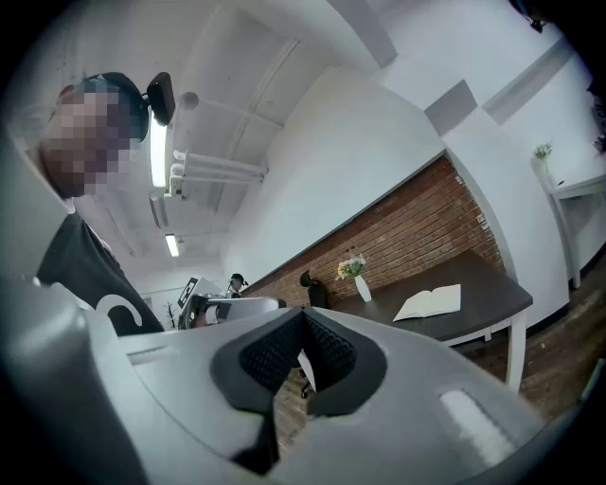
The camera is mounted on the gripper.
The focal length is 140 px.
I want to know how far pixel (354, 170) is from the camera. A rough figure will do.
roughly 1.1 meters
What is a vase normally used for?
A vase is normally used to hold and display flowers.
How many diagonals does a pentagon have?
A pentagon has five diagonals.
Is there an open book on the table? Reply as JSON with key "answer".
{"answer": "yes"}
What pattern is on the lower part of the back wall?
Reddish-brown brickwork
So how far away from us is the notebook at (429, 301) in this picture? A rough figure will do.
roughly 0.5 meters
